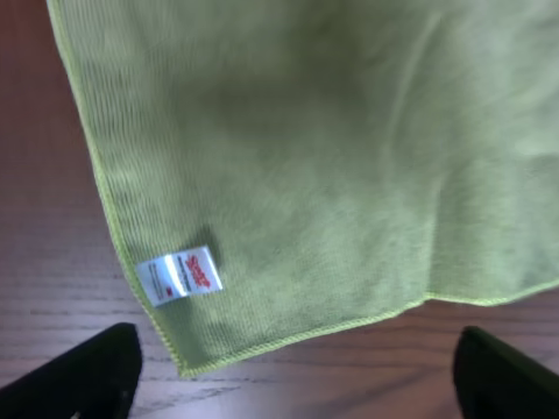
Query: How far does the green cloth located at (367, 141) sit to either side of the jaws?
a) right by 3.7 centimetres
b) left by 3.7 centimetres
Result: a
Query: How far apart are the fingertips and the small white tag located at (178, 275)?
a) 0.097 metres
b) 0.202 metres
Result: a
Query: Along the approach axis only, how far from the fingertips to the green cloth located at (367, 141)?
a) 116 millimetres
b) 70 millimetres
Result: a
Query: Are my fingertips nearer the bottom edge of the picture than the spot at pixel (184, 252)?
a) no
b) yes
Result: b
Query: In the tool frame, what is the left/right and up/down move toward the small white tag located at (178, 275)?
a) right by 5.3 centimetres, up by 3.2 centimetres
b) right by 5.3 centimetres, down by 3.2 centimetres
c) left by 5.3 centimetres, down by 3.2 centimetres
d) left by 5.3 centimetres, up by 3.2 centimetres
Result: c
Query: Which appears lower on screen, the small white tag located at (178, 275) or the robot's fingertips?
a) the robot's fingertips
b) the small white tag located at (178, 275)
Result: a
